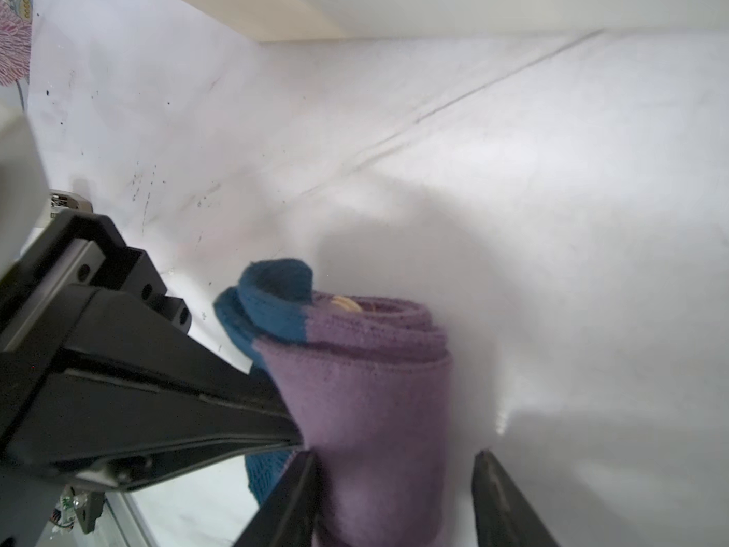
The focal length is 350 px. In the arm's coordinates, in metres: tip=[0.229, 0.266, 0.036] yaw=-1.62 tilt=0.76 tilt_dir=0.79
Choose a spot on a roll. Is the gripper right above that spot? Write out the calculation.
Roll: at (370, 398)
Spot straight below the gripper: (389, 471)
Offset right in the picture ≈ 0.003 m
Offset up in the picture ≈ 0.022 m
Picture right, in the arm's axes = (cos(yaw), sin(yaw)) = (cos(-1.62), sin(-1.62)) = (-0.049, -0.999)
Picture up, in the arm's axes = (-sin(yaw), cos(yaw)) = (0.999, -0.049)
Move = offset right × picture right + offset up × picture up = 0.003 × (-0.049, -0.999) + 0.022 × (0.999, -0.049) = (0.022, -0.004) m
New position = tip + move = (0.229, 0.266) + (0.022, -0.004) = (0.251, 0.262) m
Length of the move = √(0.022² + (-0.004)²) = 0.022 m
Lined up (within 0.02 m)? 0.022 ≥ 0.02, so no
